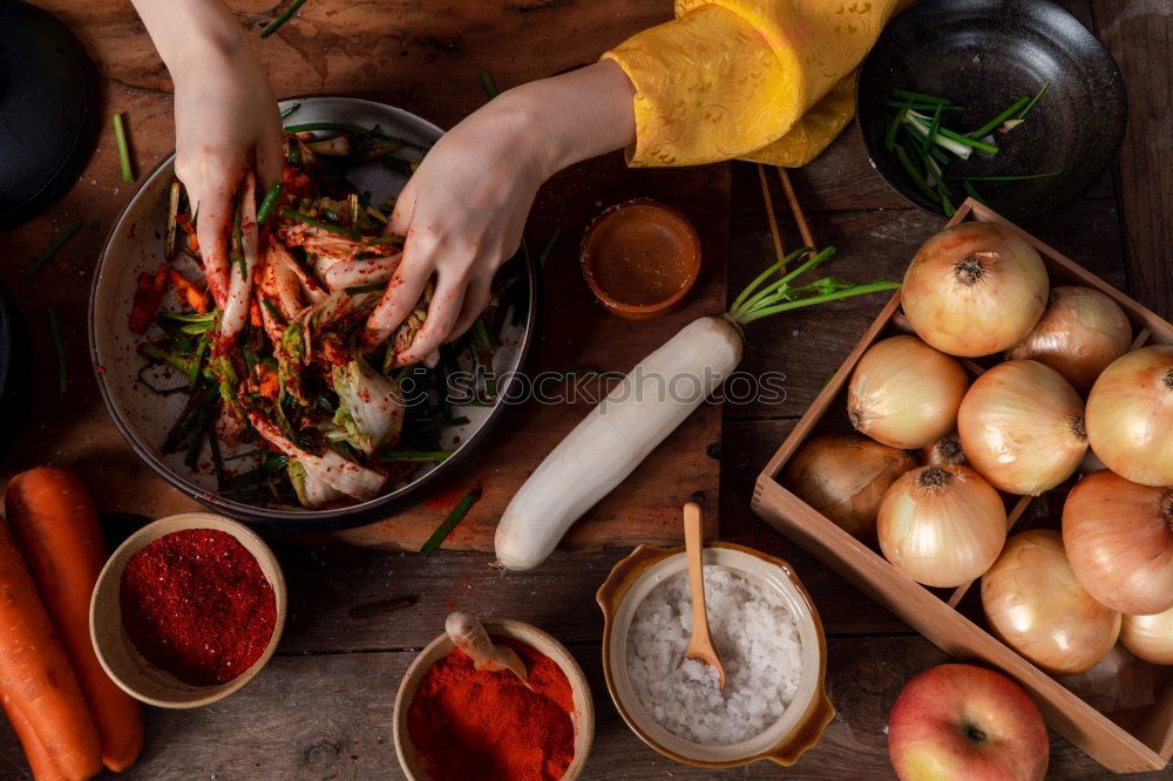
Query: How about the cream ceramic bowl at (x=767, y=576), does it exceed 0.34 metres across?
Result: No.
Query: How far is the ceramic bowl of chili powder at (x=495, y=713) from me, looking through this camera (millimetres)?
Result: 688 millimetres.
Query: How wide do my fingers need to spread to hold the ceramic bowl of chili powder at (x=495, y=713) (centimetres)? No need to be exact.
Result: 11 centimetres.
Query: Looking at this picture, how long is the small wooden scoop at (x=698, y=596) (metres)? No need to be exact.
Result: 0.10 metres.
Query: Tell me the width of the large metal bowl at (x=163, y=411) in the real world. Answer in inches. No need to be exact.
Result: 10 inches.
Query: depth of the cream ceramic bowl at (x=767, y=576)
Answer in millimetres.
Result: 690 millimetres.
